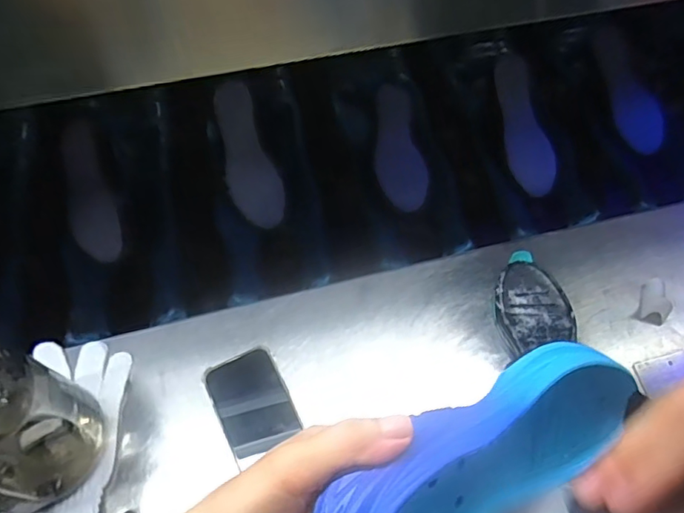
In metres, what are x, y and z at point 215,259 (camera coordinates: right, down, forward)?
(-0.167, 0.008, 0.757)

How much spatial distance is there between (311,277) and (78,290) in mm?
281

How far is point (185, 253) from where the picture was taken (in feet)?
2.46

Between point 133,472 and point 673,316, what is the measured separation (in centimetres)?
61.2

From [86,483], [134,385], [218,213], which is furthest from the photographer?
[218,213]

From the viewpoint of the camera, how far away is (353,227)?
2.438 ft

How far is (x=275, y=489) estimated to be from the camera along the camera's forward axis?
8.06 inches

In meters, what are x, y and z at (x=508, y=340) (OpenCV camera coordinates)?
(0.181, 0.092, 0.552)

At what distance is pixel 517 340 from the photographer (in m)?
0.56

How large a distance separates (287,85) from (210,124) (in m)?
0.15

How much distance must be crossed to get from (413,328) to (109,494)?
1.121 ft

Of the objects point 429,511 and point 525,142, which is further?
point 525,142

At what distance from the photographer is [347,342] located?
0.59 meters

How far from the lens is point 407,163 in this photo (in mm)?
728

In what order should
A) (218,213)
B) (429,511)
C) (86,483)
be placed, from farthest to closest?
(218,213) → (86,483) → (429,511)

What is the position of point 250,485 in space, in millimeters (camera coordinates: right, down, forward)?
(-35, 90, 209)

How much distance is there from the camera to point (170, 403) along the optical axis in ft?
1.90

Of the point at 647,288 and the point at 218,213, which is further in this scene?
the point at 218,213

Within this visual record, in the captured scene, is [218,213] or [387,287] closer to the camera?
[387,287]

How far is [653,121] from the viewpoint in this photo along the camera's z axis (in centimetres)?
77.2

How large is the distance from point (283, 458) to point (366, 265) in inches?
19.12

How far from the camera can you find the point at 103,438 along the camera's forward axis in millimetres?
555

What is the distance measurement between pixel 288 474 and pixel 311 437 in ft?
0.05
